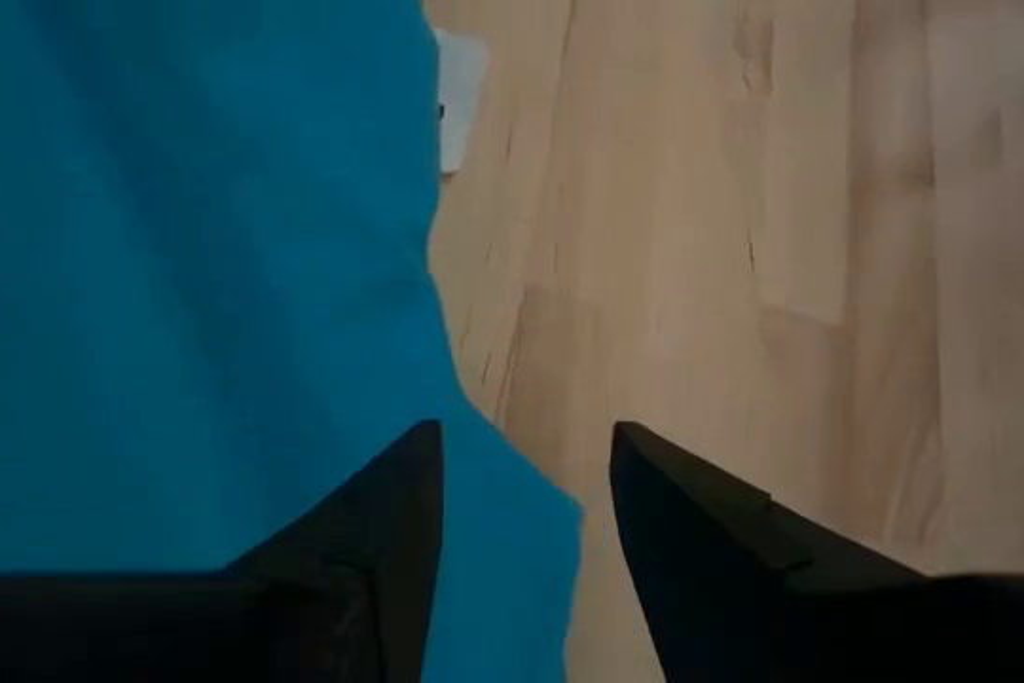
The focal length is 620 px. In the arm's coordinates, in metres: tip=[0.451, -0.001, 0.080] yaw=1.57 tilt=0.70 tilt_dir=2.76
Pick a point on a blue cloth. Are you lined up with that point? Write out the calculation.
Blue cloth: at (164, 340)
Spot straight below the gripper: (447, 485)
Gap right in the image ≈ -0.078 m
Gap up in the image ≈ 0.035 m
Image right, in the arm's axes = (cos(yaw), sin(yaw)) = (cos(1.57), sin(1.57)) = (0.001, 1.000)
Image up, in the arm's axes = (-sin(yaw), cos(yaw)) = (-1.000, 0.001)
Move = gap right × image right + gap up × image up = -0.078 × (0.001, 1.000) + 0.035 × (-1.000, 0.001) = (-0.035, -0.078) m
Goal = tip + move = (0.451, -0.001) + (-0.035, -0.078) = (0.416, -0.079) m
Distance to move = √((-0.035)² + (-0.078)²) = 0.085 m
Lined up (within 0.02 m)? 0.085 ≥ 0.02, so no
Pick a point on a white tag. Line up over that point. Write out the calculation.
White tag: at (463, 50)
Spot straight below the gripper: (447, 485)
Gap right in the image ≈ 0.001 m
Gap up in the image ≈ 0.145 m
Image right, in the arm's axes = (cos(yaw), sin(yaw)) = (cos(1.57), sin(1.57)) = (0.001, 1.000)
Image up, in the arm's axes = (-sin(yaw), cos(yaw)) = (-1.000, 0.001)
Move = gap right × image right + gap up × image up = 0.001 × (0.001, 1.000) + 0.145 × (-1.000, 0.001) = (-0.145, 0.001) m
Goal = tip + move = (0.451, -0.001) + (-0.145, 0.001) = (0.306, 0.000) m
Distance to move = √((-0.145)² + 0.001²) = 0.145 m
Already lined up (within 0.02 m)? 0.145 ≥ 0.02, so no
